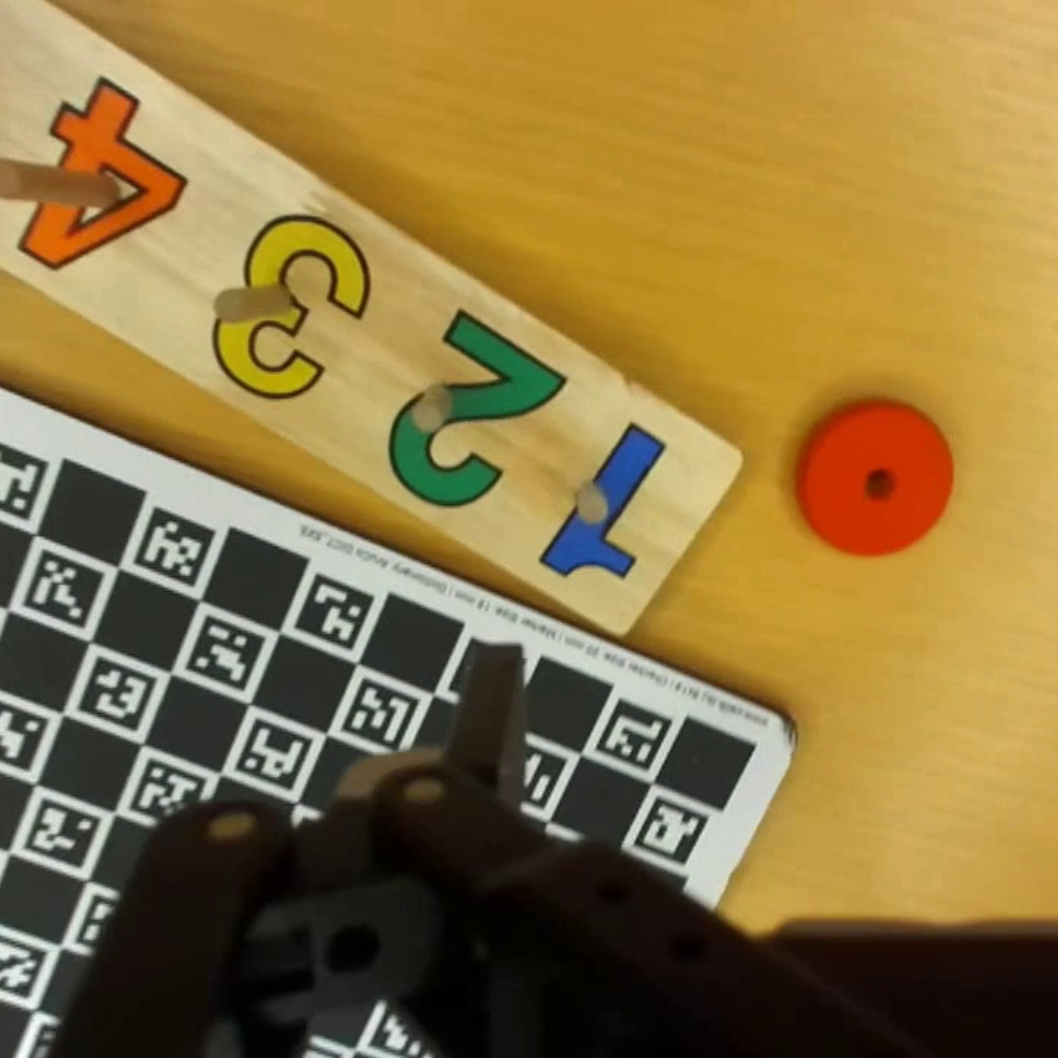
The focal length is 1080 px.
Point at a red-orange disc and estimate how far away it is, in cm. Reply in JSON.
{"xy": [879, 460], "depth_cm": 25.0}
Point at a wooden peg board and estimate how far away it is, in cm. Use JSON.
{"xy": [227, 218], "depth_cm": 23.0}
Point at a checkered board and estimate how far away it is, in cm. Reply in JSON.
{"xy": [24, 641], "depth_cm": 25.8}
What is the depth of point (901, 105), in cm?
23.7
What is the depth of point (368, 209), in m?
0.230
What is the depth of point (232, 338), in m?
0.237
